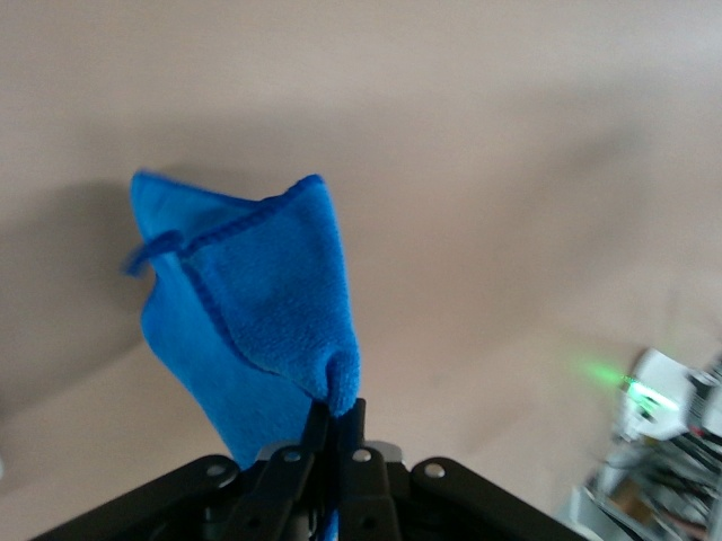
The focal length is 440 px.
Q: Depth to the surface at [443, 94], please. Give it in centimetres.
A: 49.0 centimeters
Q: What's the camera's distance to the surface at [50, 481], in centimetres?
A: 35.3 centimeters
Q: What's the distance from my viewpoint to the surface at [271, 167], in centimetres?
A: 39.5 centimeters
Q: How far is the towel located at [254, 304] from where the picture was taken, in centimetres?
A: 16.8 centimeters
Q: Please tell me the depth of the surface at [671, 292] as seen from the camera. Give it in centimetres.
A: 105.0 centimeters
